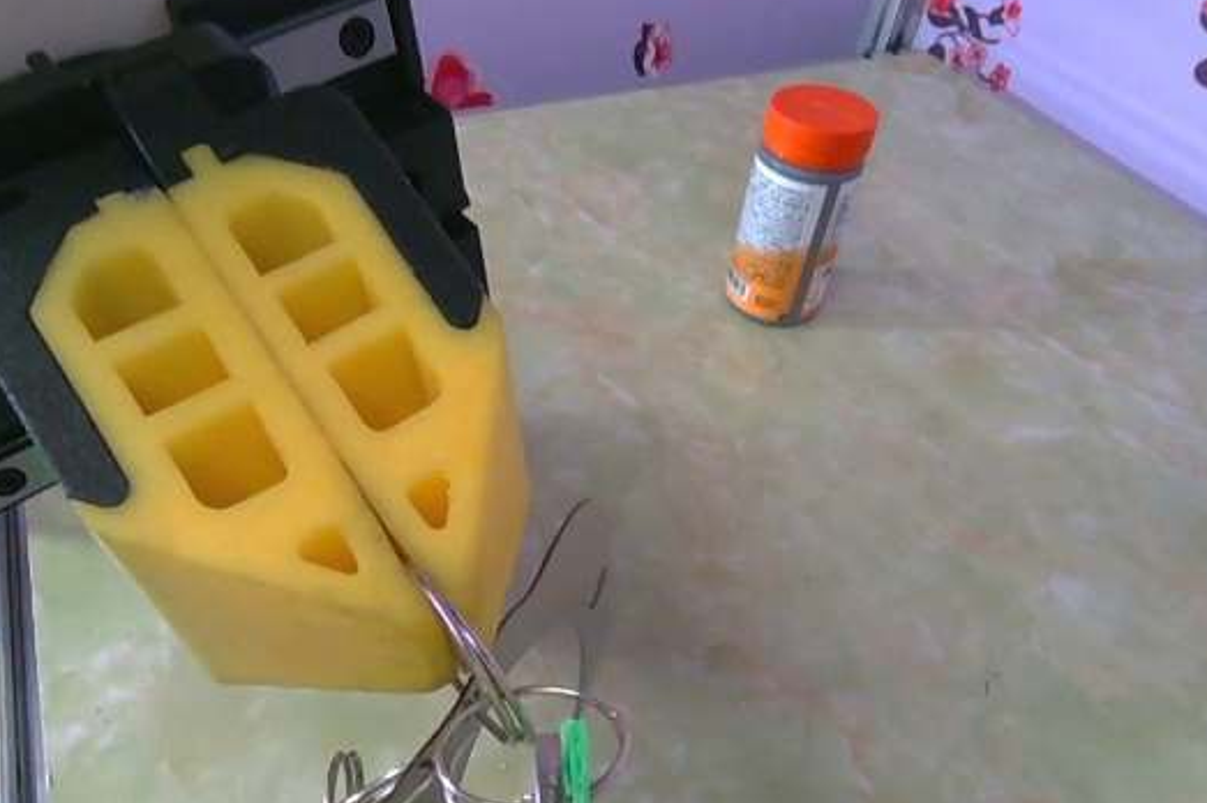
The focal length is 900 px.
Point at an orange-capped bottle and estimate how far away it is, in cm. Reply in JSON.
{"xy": [815, 125], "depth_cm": 40.4}
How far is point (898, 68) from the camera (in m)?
0.721
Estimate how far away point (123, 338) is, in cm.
9.7
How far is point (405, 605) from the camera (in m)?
0.091
